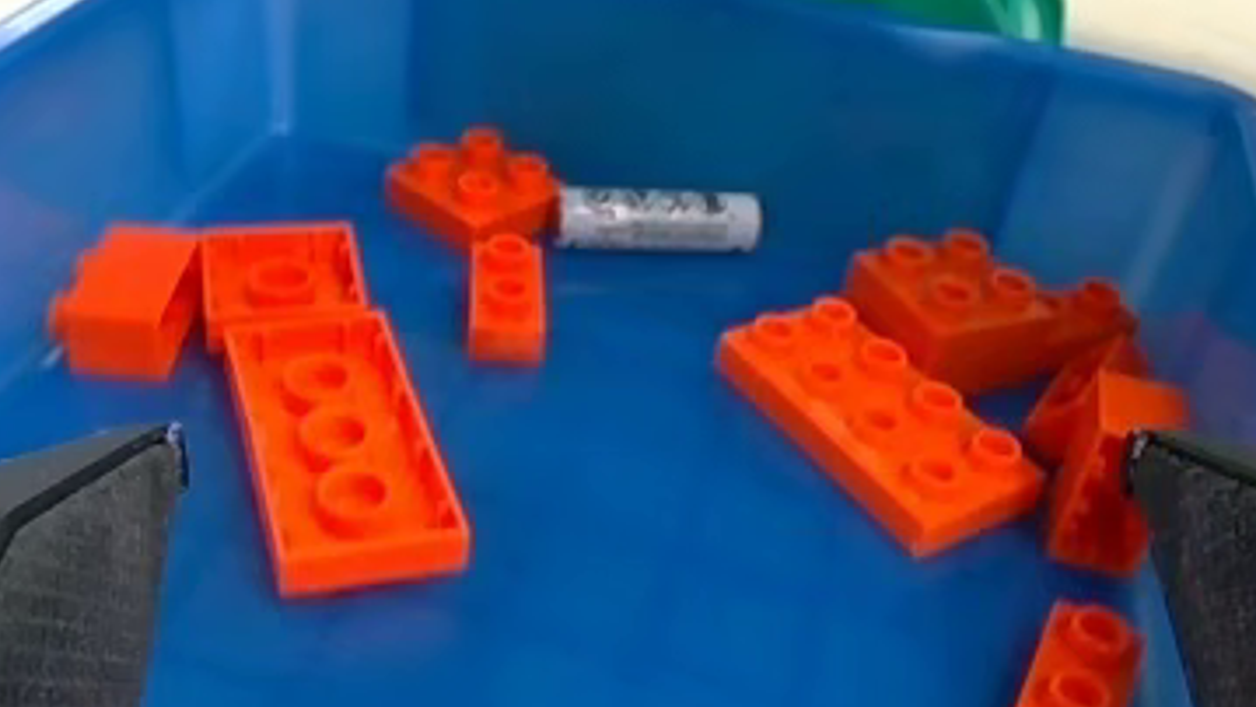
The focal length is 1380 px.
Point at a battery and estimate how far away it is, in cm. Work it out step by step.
Position in the image: (655, 222)
Endpoints: (558, 218), (761, 225)
Span in pixels = √((761 − 558)² + (225 − 218)²) = 203 px
True span ≈ 4.5 cm
Depth = focal length × true span / span in pixels = 1380 × 4.5 / 203 = 30.6 cm
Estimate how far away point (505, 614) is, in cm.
21.3
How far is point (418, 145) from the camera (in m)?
0.32
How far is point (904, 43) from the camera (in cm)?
28.2
